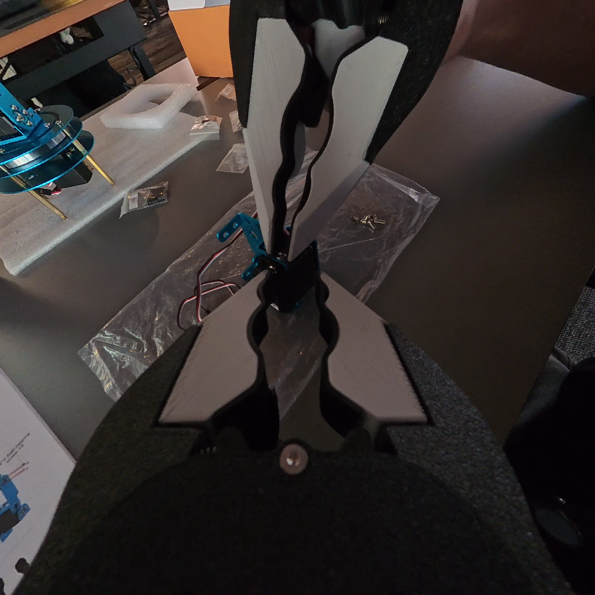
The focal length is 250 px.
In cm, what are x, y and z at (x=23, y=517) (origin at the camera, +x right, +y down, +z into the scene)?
(-17.2, 13.8, 15.6)

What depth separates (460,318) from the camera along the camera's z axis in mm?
173

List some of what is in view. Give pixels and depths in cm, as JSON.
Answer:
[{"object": "dark grey table", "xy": [482, 225], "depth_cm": 20.6}, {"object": "orange cabinet", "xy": [206, 41], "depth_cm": 41.2}]

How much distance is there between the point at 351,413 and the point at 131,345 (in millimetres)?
205

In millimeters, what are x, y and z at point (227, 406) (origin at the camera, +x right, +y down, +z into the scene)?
(-18, 29, 65)

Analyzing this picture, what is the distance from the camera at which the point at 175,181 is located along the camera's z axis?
0.315 m

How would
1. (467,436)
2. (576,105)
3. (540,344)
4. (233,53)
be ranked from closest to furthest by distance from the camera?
1. (467,436)
2. (233,53)
3. (540,344)
4. (576,105)

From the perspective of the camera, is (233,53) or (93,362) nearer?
(233,53)

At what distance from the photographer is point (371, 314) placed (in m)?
0.100

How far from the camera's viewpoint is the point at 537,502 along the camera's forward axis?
0.552 feet

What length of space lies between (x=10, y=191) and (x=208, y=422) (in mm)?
378

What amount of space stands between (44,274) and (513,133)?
51.2 cm

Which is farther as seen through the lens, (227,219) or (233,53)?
(227,219)

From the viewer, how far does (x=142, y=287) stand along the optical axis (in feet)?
0.776

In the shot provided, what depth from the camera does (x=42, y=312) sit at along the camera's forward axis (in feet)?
0.793

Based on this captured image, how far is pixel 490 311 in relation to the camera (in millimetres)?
172

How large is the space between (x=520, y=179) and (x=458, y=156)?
0.059 metres

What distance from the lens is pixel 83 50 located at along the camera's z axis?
84.9 cm
